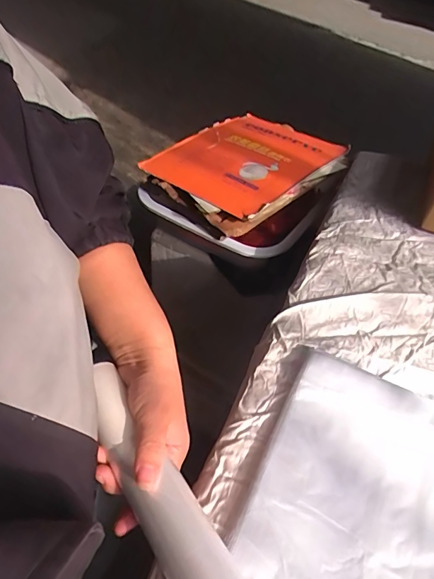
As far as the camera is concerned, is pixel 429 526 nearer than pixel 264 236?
Yes

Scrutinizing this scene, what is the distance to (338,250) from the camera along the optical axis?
523 mm

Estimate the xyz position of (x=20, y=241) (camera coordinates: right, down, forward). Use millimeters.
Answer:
(-105, -26, 218)

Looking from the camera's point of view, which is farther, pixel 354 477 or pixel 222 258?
pixel 222 258

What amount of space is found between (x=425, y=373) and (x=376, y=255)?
174 millimetres

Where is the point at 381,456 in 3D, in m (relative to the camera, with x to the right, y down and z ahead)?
(0.135, 0.137, 0.333)

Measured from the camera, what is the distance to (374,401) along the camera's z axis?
0.367 meters

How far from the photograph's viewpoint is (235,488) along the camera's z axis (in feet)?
1.043

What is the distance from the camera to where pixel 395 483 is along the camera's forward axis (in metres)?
0.319

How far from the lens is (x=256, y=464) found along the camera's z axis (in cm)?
32.7

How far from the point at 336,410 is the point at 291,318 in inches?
4.56

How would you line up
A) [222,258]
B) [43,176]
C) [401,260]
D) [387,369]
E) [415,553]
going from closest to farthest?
[43,176] < [415,553] < [387,369] < [401,260] < [222,258]

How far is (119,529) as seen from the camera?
29.4 cm

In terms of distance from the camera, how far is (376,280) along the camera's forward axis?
48.5 centimetres

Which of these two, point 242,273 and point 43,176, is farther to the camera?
point 242,273

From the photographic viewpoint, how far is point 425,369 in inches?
15.68

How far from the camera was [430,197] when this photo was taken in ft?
2.489

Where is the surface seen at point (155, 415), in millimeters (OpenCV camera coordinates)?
(-44, 90, 290)

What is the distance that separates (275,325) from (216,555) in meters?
0.236

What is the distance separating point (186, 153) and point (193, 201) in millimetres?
141

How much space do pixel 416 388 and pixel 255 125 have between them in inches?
23.83

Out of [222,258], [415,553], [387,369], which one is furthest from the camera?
[222,258]

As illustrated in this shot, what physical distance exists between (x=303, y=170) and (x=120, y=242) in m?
0.428
